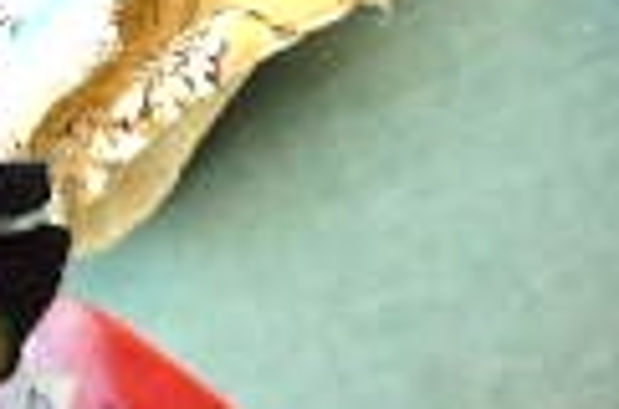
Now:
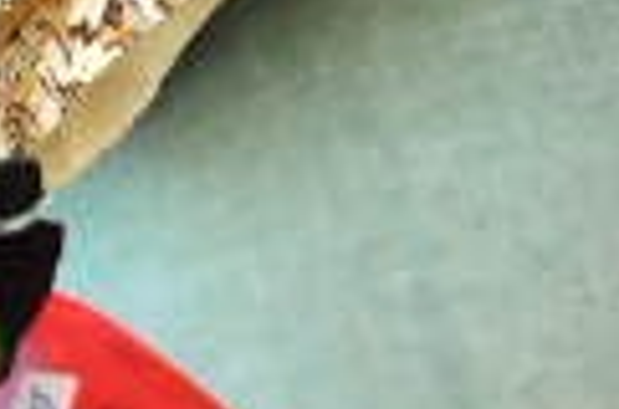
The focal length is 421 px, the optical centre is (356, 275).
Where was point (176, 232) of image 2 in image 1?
[192, 294]
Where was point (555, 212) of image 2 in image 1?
[488, 231]
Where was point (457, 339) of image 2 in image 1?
[424, 353]
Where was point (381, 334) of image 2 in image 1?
[359, 358]
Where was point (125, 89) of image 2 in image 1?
[155, 171]
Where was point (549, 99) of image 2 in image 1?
[470, 144]
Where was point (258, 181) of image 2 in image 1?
[255, 244]
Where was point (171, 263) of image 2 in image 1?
[188, 320]
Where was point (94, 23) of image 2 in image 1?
[132, 118]
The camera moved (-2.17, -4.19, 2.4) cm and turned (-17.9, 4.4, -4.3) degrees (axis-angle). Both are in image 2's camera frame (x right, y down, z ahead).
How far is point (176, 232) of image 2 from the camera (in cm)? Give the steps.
Same point in image 1: (192, 294)
Lens distortion: too large to triangulate
Depth ≈ 16.7 cm
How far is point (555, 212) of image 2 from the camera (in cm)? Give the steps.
Same point in image 1: (488, 231)
Lens distortion: too large to triangulate
Depth ≈ 12.5 cm
